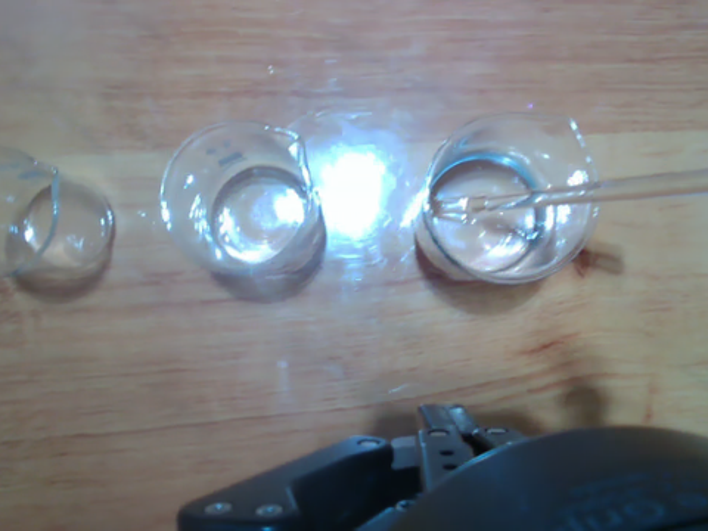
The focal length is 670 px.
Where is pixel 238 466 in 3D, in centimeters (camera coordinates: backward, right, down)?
(-44.1, -7.7, 13.4)

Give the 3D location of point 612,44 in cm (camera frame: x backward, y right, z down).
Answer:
(-44.5, 16.9, -14.4)

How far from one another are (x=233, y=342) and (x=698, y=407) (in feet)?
1.00

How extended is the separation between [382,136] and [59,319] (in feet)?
0.82

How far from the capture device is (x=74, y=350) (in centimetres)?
44.5

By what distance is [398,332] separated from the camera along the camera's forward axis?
0.44 metres

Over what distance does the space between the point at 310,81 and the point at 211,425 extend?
239 millimetres

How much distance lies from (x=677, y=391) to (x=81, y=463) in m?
0.39

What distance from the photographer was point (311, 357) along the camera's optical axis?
443 millimetres

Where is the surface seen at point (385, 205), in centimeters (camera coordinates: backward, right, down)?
(-44.5, 2.1, -4.0)

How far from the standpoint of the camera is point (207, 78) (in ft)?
1.47

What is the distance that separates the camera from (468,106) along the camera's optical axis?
0.45m

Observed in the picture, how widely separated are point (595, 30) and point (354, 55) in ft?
0.52

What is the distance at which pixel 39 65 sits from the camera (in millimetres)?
450

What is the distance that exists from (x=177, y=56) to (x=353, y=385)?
0.25 meters

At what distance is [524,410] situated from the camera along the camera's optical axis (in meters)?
0.44

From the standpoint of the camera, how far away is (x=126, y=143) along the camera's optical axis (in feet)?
1.47

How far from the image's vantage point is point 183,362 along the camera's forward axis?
444mm
